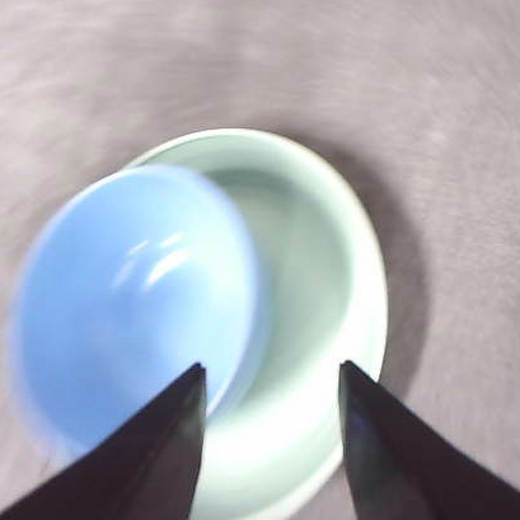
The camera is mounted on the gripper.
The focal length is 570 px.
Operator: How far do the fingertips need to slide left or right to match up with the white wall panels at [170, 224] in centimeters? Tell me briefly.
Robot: I can't find the white wall panels in this picture.
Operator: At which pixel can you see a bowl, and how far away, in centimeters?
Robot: [137, 301], 30.8 cm
